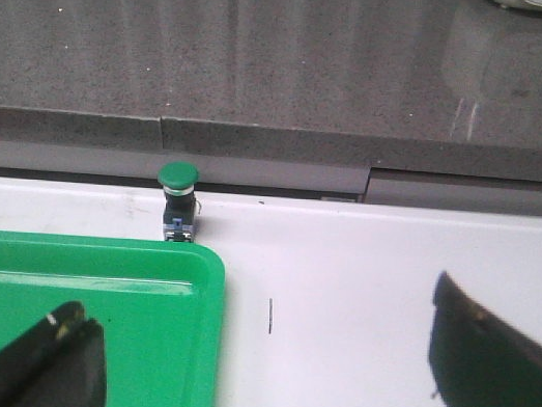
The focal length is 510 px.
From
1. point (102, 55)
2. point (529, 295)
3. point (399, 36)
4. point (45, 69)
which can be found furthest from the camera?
point (399, 36)

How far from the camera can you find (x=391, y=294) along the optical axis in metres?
0.486

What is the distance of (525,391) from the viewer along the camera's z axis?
0.266ft

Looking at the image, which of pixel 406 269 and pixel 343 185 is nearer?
pixel 406 269

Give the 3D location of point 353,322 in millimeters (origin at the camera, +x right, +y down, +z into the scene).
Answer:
(73, 105, 457)

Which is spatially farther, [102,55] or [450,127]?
[102,55]

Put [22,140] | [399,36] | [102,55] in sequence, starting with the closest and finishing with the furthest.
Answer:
[22,140]
[102,55]
[399,36]

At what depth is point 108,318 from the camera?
17.05 inches

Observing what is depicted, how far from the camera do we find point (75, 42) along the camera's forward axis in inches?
25.00

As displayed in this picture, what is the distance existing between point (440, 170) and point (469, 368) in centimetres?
47.6

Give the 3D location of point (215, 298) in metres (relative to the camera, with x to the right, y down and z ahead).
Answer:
(-0.047, 0.080, 0.428)

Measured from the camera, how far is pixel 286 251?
517 mm

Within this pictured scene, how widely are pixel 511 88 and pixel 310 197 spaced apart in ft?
0.926

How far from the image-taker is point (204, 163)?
22.04 inches

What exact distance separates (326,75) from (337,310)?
0.298 m

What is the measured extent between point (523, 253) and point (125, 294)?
404 millimetres

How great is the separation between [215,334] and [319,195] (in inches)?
9.58

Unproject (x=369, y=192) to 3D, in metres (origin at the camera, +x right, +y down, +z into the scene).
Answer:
(0.112, -0.012, 0.584)

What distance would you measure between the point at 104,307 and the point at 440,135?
1.212 ft

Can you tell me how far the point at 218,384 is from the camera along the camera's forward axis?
39.9cm

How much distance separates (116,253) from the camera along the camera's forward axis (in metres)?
0.456

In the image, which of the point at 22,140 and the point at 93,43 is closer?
the point at 22,140

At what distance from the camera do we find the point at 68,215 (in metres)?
0.532
